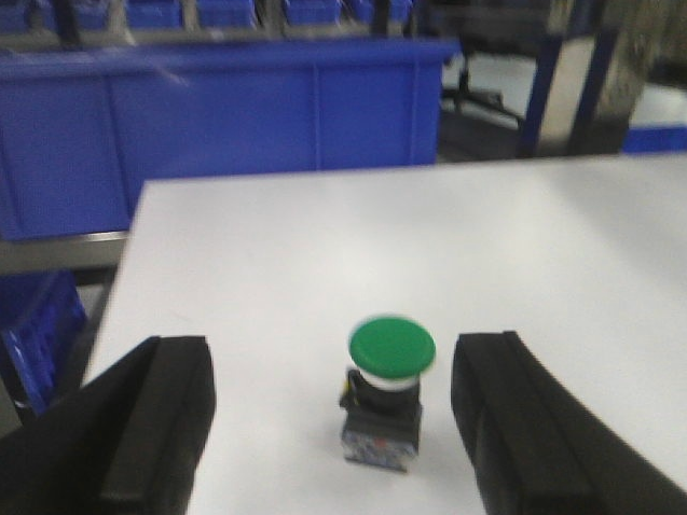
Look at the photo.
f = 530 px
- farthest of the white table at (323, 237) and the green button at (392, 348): The white table.
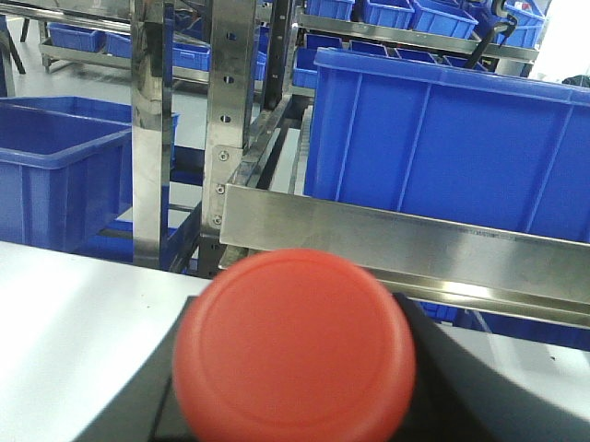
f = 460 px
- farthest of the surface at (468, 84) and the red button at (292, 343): The surface at (468, 84).
